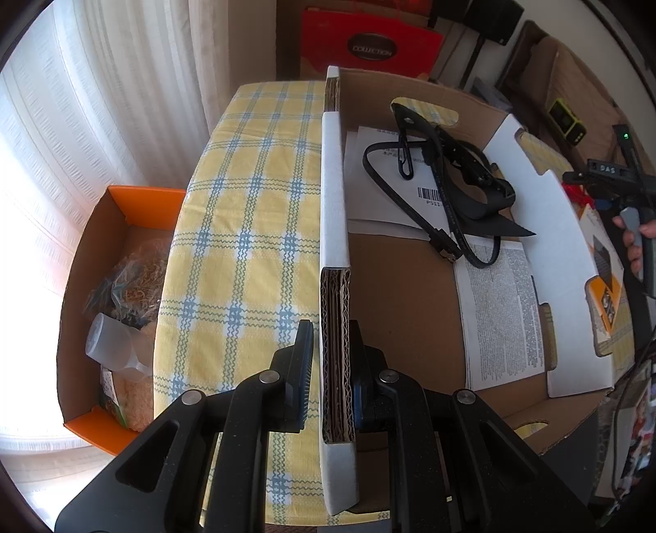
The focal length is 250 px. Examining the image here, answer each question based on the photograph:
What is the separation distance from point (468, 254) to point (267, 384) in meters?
0.14

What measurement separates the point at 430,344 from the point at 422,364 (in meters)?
0.01

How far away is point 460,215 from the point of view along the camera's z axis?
0.521 feet

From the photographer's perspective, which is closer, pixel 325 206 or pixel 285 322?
pixel 325 206

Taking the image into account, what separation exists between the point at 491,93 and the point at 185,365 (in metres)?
1.16

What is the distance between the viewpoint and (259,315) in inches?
5.34

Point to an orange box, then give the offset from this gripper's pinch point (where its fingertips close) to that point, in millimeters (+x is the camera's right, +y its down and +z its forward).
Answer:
(119, 311), offset (-241, 22, 90)

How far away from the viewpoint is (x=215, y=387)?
11.5 cm

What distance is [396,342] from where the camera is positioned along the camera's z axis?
12.9cm

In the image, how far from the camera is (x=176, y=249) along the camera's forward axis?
148 millimetres

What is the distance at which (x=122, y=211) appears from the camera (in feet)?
0.84

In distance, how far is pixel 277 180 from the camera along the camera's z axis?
0.17 meters

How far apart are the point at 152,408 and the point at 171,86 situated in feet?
1.26

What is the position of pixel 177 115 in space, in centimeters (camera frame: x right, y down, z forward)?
(-20.2, -20.3, 25.9)

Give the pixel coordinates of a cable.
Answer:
[451,193]

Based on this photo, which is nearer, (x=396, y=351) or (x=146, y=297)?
(x=396, y=351)

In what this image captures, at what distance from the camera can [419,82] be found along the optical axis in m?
0.16

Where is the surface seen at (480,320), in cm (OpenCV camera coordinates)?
(9.7, 3.6, 13.4)

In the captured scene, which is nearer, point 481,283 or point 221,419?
point 221,419
